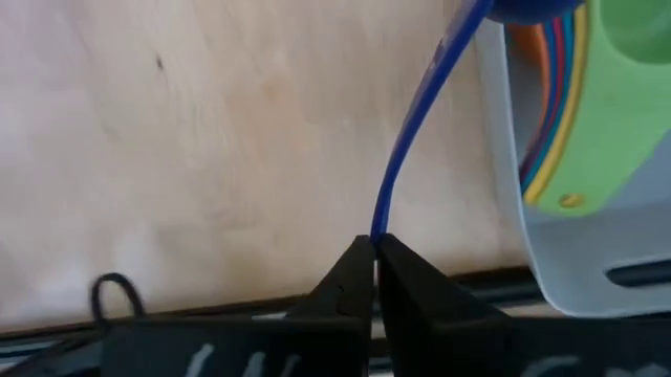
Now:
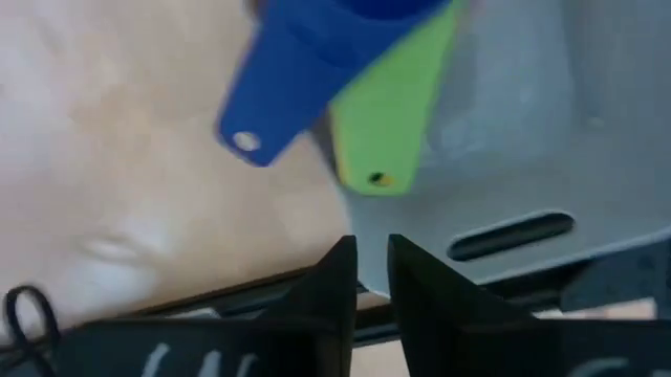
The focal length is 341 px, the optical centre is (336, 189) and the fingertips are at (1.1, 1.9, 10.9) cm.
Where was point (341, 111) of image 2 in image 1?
[574, 133]
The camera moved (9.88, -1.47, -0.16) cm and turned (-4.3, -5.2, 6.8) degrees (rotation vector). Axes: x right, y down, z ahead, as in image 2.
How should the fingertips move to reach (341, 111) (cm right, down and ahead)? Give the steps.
Same point in image 1: (574, 133)
Lens distortion: small
Without the rotation = (574, 133) rotated by (4.3, 5.2, -6.8) degrees = (618, 69)
Disparity in x = 618 - 341 = 277 px
Pixels from centre = 618 - 336 = 282 px
Depth = (focal length * move right - pixels from centre * move ahead) / disparity = (341 * 9.88 - 282 * (-0.16)) / 277 = (3369.08 - (-45.12)) / 277 = 3414.2 / 277 = 12.3 cm
Right of the camera = (x - centre x) * depth / focal length = (341 - 336) * 12.3 / 341 = 0.2 cm
Down from the camera = (y - centre y) * depth / focal length = (111 - 189) * 12.3 / 341 = -2.8 cm
From the fingertips = (right, down, depth) - fingertips = (0.2, -2.8, 12.3) - (1.1, 1.9, 10.9) = (-0.9, -4.7, 1.4) cm
Between the fingers? no
